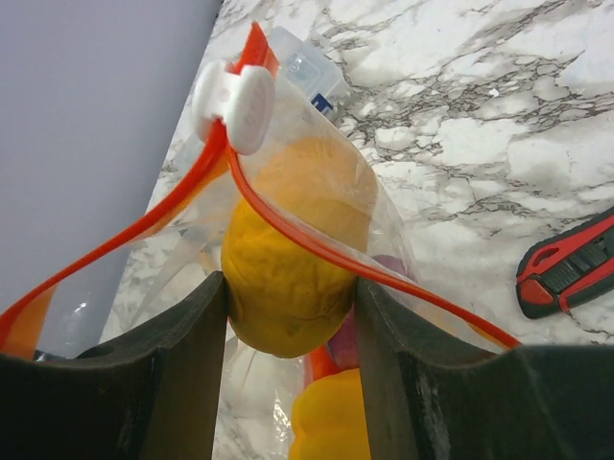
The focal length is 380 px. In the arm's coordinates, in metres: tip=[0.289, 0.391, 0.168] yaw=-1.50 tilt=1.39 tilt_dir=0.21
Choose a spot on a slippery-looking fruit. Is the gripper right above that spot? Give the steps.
Slippery-looking fruit: pixel (278, 310)
Spot straight below the gripper: (294, 281)
Offset right in the image ≈ 0.007 m, after correcting for the viewing angle (in raw pixels, the point is left of the landing spot)
Offset up in the image ≈ -0.017 m
Image right, in the arm's axes = (cos(yaw), sin(yaw)) = (cos(-1.50), sin(-1.50)) = (0.071, -0.997)
Image up, in the arm's axes = (-sin(yaw), cos(yaw)) = (0.997, 0.071)
Move = offset right * image right + offset up * image up = 0.007 * (0.071, -0.997) + (-0.017) * (0.997, 0.071) = (-0.016, -0.008) m
Target = tip + move = (0.289, 0.391) + (-0.016, -0.008) = (0.273, 0.383) m
Length of the move = sqrt((-0.016)^2 + (-0.008)^2) = 0.018 m
Lined up (within 0.02 m)? 0.018 < 0.02, so yes
